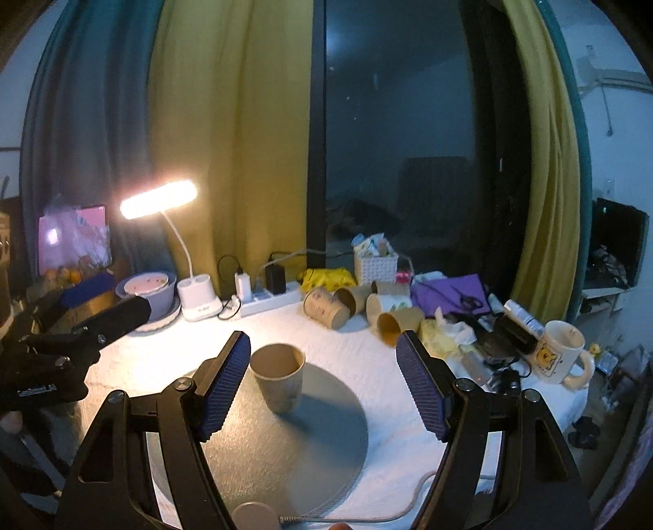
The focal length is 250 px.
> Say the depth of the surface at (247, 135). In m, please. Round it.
0.50 m.
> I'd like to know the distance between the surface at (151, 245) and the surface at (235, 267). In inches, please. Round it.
10 in.
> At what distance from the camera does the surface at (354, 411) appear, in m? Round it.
0.31 m.
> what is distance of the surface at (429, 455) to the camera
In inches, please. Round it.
9 in.
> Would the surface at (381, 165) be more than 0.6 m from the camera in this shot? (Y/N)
Y.
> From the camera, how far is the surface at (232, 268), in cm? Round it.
61 cm.
